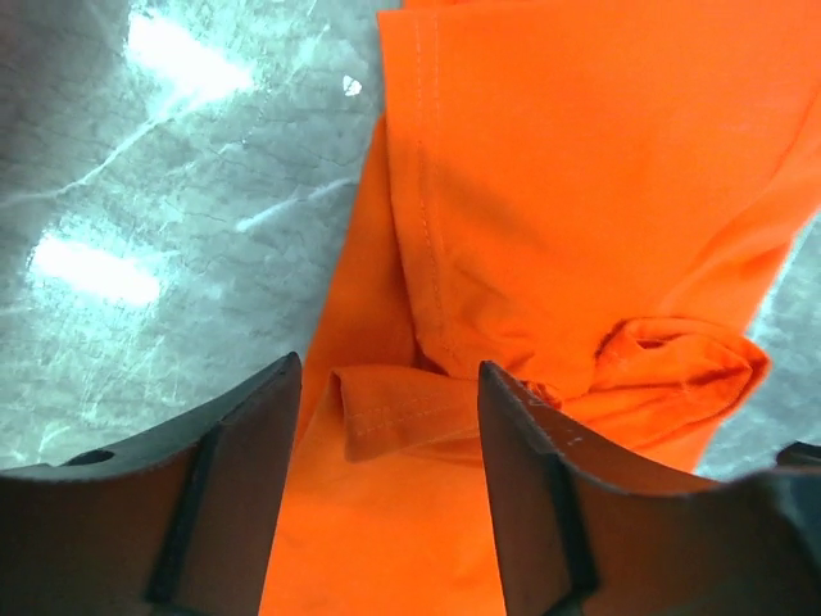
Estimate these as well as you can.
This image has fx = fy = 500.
> How much distance separates the camera from the orange cloth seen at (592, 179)? Tell me briefly.
Somewhere near 8.2in.
> State whether the orange cloth appears left or right of the gripper. Tell me briefly.
The answer is right.
